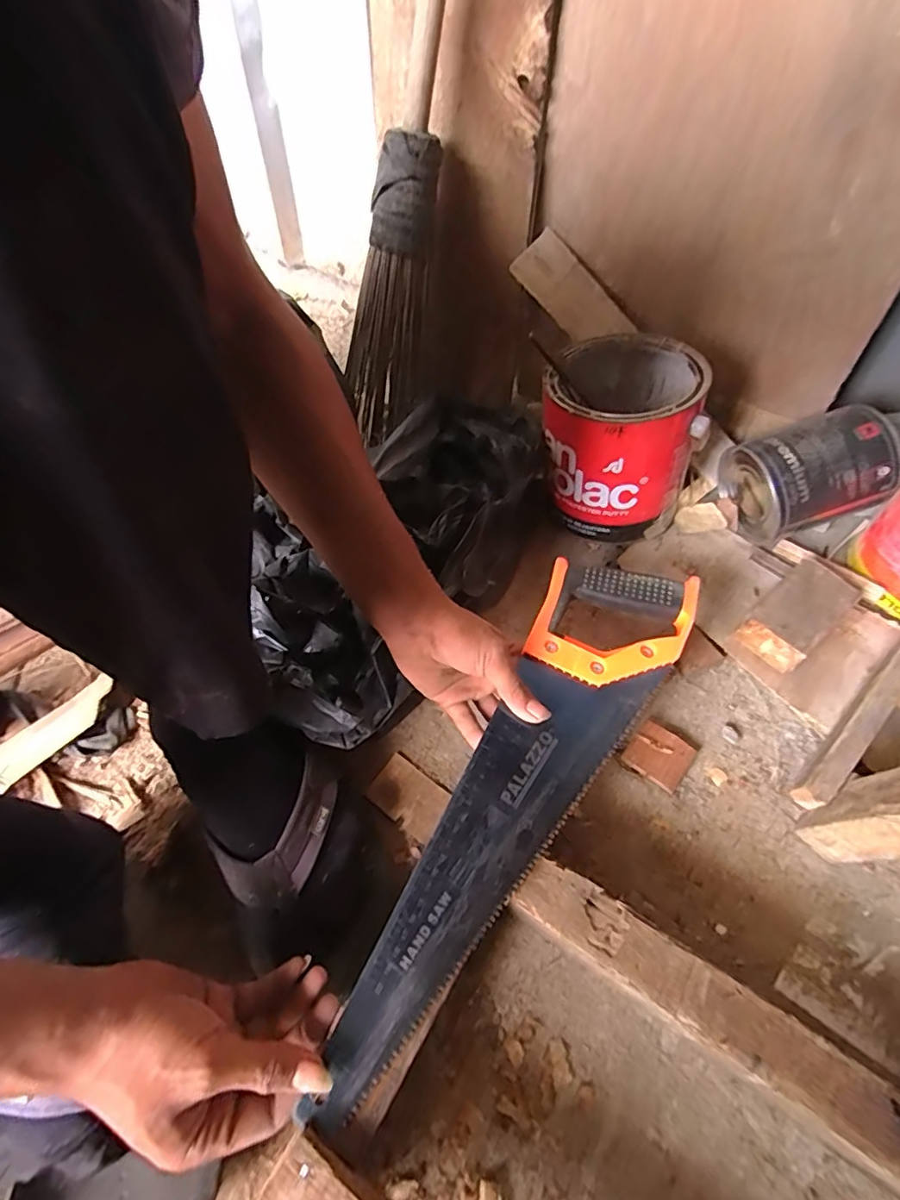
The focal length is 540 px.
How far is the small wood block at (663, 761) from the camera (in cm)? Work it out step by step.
Edge pixels: (631, 738), (687, 772)
Physical span ≈ 5.7 cm
Span in the image = √((687 - 631)² + (772 - 738)²) = 66 px
Distance = focal length · physical span / span in the image = 540 · 5.7 / 66 = 46.6 cm
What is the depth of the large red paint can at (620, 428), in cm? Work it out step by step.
Edge pixels: (627, 333), (627, 542)
Physical span ≈ 21.9 cm
Span in the image = 542 - 333 = 209 px
Distance = focal length · physical span / span in the image = 540 · 21.9 / 209 = 56.6 cm
